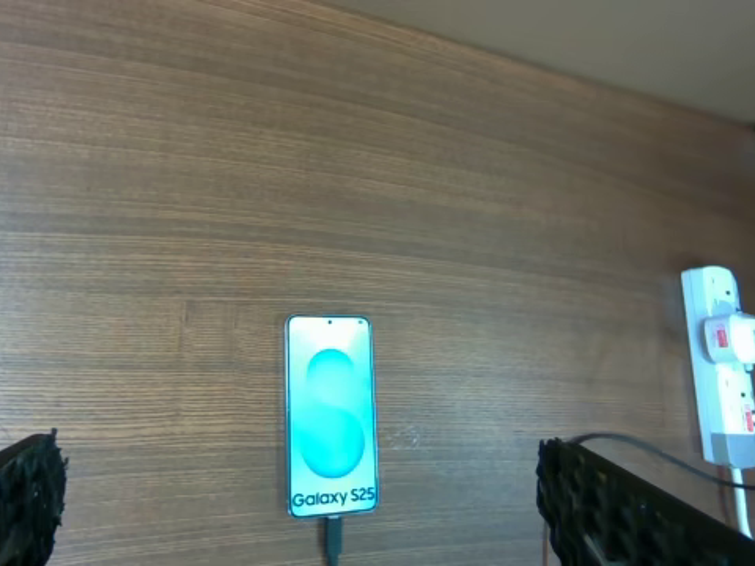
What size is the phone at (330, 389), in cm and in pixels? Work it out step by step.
Real span ≈ 14.5 cm
Opposite edges: (328, 317), (334, 515)
Span in the image = √((334 − 328)² + (515 − 317)²) = 198 px
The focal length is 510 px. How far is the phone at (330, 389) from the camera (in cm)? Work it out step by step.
Depth = focal length × real span / span in the image = 510 × 14.5 / 198 = 37.3 cm
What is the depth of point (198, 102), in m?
0.41
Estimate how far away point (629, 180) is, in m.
0.56
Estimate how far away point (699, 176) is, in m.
0.61
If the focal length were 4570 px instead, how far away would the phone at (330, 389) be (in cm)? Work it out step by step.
Depth = focal length × real span / span in the image = 4570 × 14.5 / 198 = 334.7 cm
